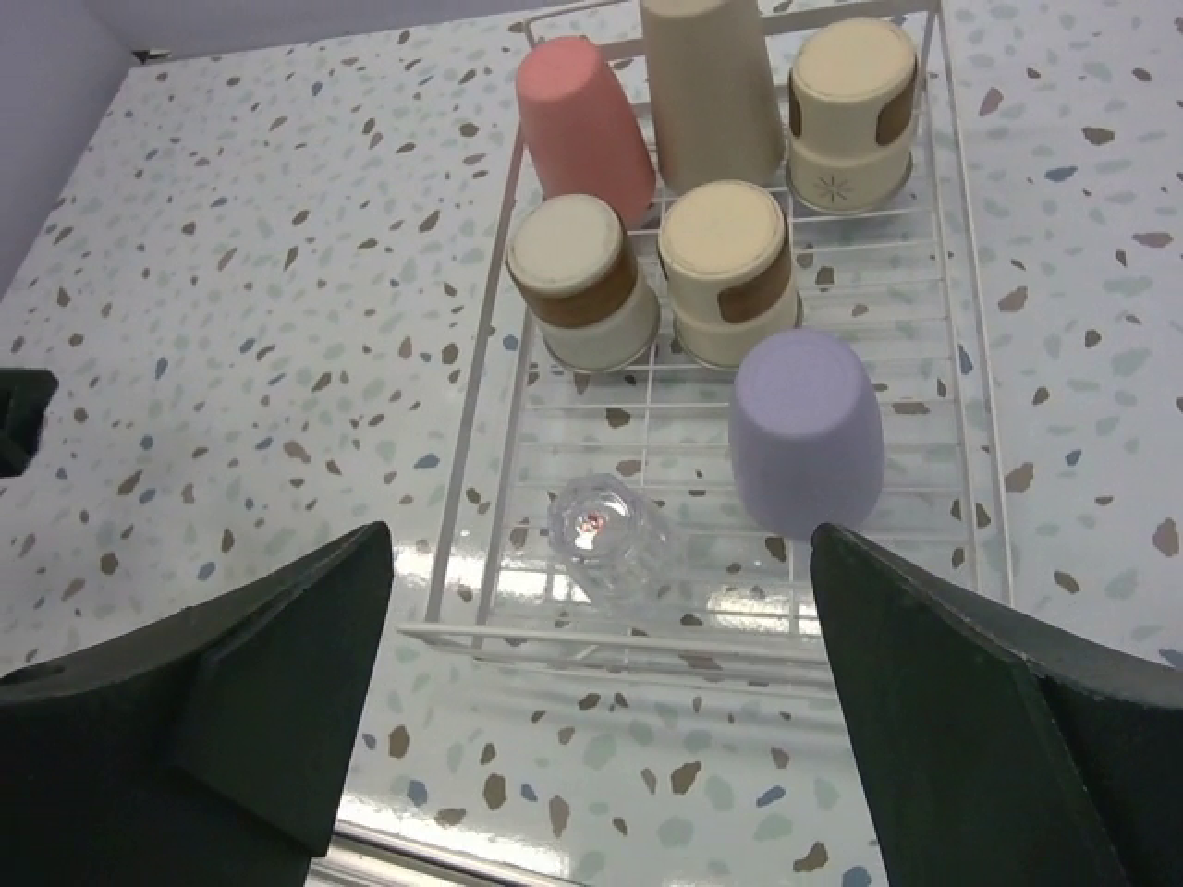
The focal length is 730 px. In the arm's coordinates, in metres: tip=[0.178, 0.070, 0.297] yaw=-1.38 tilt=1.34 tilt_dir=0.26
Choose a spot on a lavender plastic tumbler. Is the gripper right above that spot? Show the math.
Lavender plastic tumbler: at (806, 425)
Going straight down, the gripper lands at: (749, 706)
Gap right in the image: about 0.046 m
Gap up in the image: about 0.088 m
Image right, in the arm's axes = (cos(yaw), sin(yaw)) = (cos(-1.38), sin(-1.38)) = (0.190, -0.982)
Image up, in the arm's axes = (-sin(yaw), cos(yaw)) = (0.982, 0.190)
Move = gap right * image right + gap up * image up = 0.046 * (0.190, -0.982) + 0.088 * (0.982, 0.190) = (0.095, -0.028) m
Target = tip + move = (0.178, 0.070) + (0.095, -0.028) = (0.273, 0.042) m
Distance to move = sqrt(0.095^2 + (-0.028)^2) = 0.099 m
Lined up (within 0.02 m)? 0.099 >= 0.02, so no
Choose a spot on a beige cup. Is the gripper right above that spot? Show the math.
Beige cup: at (712, 91)
Going straight down, the gripper lands at: (749, 706)
Gap right in the image: about 0.021 m, after correcting for the viewing angle (in raw pixels, the point is left of the landing spot)
Gap up in the image: about 0.318 m
Image right, in the arm's axes = (cos(yaw), sin(yaw)) = (cos(-1.38), sin(-1.38)) = (0.190, -0.982)
Image up, in the arm's axes = (-sin(yaw), cos(yaw)) = (0.982, 0.190)
Move = gap right * image right + gap up * image up = 0.021 * (0.190, -0.982) + 0.318 * (0.982, 0.190) = (0.316, 0.040) m
Target = tip + move = (0.178, 0.070) + (0.316, 0.040) = (0.494, 0.110) m
Distance to move = sqrt(0.316^2 + 0.040^2) = 0.319 m
Lined up (within 0.02 m)? 0.319 >= 0.02, so no
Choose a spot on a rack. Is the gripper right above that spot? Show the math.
Rack: at (884, 276)
Going straight down, the gripper lands at: (749, 706)
Gap right in the image: about 0.112 m
Gap up in the image: about 0.266 m
Image right, in the arm's axes = (cos(yaw), sin(yaw)) = (cos(-1.38), sin(-1.38)) = (0.190, -0.982)
Image up, in the arm's axes = (-sin(yaw), cos(yaw)) = (0.982, 0.190)
Move = gap right * image right + gap up * image up = 0.112 * (0.190, -0.982) + 0.266 * (0.982, 0.190) = (0.282, -0.059) m
Target = tip + move = (0.178, 0.070) + (0.282, -0.059) = (0.460, 0.011) m
Distance to move = sqrt(0.282^2 + (-0.059)^2) = 0.288 m
Lined up (within 0.02 m)? 0.288 >= 0.02, so no
